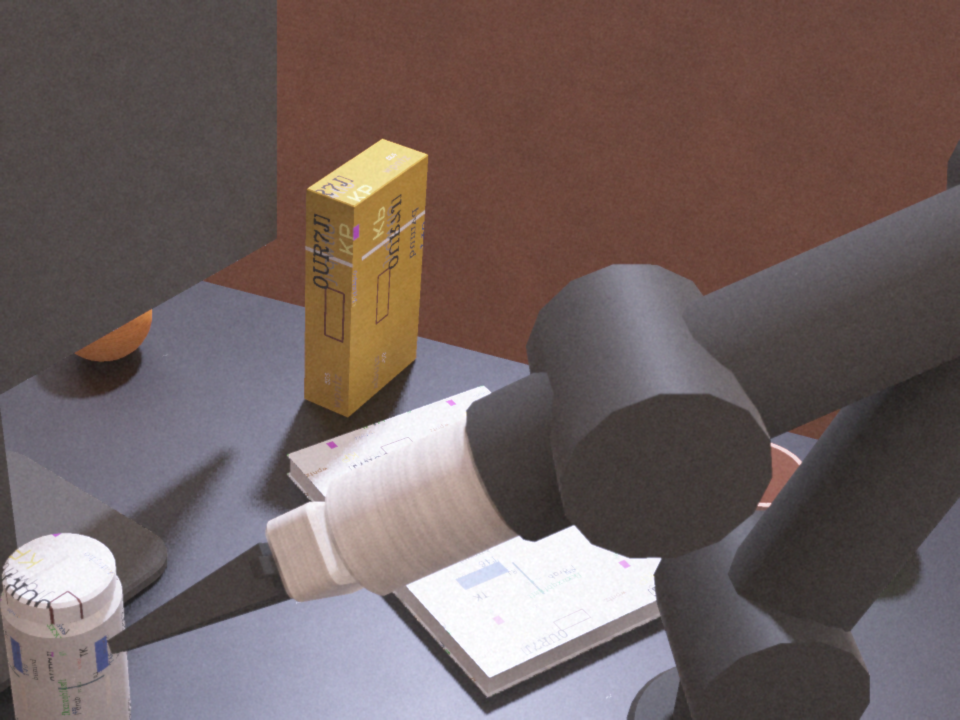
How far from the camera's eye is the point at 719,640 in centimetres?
78.9

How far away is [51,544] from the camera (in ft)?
2.762

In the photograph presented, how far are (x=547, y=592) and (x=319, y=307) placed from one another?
26.2 centimetres

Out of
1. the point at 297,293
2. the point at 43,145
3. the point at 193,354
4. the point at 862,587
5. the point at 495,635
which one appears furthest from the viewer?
the point at 297,293

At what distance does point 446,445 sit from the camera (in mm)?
709

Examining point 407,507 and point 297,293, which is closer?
point 407,507

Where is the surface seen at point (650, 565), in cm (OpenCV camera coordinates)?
(10.7, 12.9, 101.1)

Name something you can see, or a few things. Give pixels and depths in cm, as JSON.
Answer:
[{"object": "box", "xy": [363, 275], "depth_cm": 108.8}]

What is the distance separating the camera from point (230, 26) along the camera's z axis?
0.973 metres

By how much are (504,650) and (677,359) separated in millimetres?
336

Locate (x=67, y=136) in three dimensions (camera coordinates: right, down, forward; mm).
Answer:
(-229, -124, 896)

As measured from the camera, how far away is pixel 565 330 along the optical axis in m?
0.700

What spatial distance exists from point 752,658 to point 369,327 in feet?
1.437

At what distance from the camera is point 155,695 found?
917 millimetres

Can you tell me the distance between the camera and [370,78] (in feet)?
5.057

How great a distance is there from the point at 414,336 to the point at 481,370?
0.056 m

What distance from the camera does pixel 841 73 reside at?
1384mm
